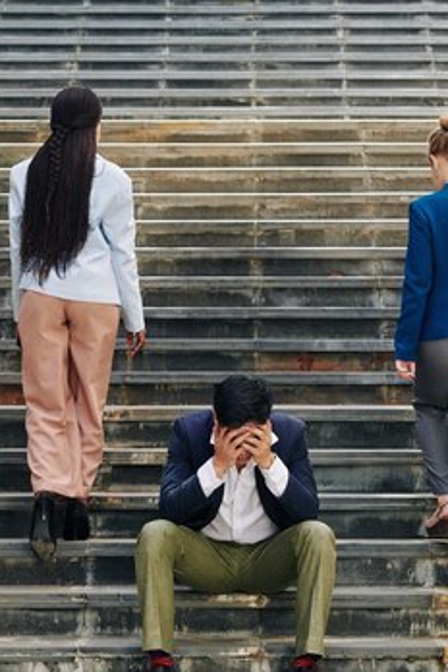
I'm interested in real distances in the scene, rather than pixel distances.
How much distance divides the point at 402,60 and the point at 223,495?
612 centimetres

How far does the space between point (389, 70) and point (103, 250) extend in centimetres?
534

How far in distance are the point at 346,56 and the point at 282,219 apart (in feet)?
8.55

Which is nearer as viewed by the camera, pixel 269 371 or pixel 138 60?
pixel 269 371

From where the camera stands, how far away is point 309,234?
8.34m

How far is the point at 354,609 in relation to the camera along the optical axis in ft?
18.0

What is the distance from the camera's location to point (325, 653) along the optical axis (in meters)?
5.25

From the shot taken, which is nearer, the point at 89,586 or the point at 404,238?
the point at 89,586

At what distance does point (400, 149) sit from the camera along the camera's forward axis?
9294mm

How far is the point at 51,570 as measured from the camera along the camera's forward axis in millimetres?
5741

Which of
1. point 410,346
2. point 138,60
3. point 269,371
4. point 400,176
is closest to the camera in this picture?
point 410,346

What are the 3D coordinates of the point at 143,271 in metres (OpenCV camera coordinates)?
(-0.38, -0.30, 8.08)

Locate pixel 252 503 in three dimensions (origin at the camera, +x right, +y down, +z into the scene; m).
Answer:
(0.09, 0.52, 5.35)

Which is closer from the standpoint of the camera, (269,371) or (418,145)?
(269,371)

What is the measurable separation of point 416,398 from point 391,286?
2.13 meters

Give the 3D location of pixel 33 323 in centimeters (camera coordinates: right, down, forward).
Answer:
(-64, -4, 577)

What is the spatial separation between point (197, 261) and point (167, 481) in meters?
2.84

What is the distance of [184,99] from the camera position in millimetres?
10309

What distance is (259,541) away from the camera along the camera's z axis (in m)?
5.39

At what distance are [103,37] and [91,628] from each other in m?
6.48

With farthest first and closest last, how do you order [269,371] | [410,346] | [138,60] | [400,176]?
[138,60], [400,176], [269,371], [410,346]

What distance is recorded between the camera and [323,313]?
7577 millimetres

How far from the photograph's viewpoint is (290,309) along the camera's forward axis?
7.56 meters
